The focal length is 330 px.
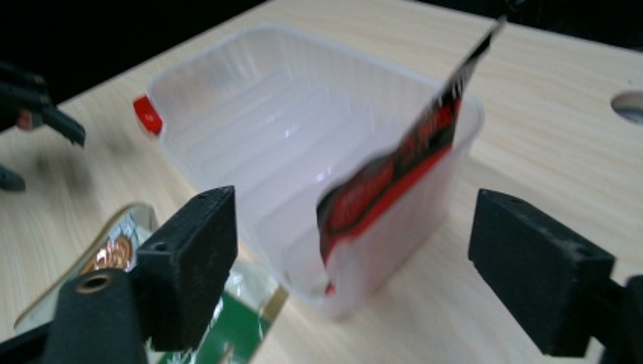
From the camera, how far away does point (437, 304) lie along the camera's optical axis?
206 millimetres

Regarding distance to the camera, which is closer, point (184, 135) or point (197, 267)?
point (197, 267)

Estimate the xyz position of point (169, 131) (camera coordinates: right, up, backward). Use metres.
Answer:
(-0.136, 0.045, -0.293)

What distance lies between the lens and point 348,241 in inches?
5.90

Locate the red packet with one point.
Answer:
[395, 172]

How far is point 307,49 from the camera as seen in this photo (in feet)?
0.92

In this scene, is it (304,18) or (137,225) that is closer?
(137,225)

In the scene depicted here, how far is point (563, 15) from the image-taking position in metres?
1.30

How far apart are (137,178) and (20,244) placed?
0.374 feet

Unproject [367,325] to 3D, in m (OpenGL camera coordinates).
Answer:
(0.029, -0.090, -0.206)

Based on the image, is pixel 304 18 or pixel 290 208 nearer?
pixel 290 208

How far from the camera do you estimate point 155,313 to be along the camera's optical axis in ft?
0.21

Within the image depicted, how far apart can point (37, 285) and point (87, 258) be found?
0.06 meters

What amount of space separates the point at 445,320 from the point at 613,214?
14.1cm

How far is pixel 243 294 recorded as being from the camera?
0.22m

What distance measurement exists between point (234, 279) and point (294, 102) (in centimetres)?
17.5

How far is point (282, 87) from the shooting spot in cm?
32.0

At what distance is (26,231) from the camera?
0.31 m
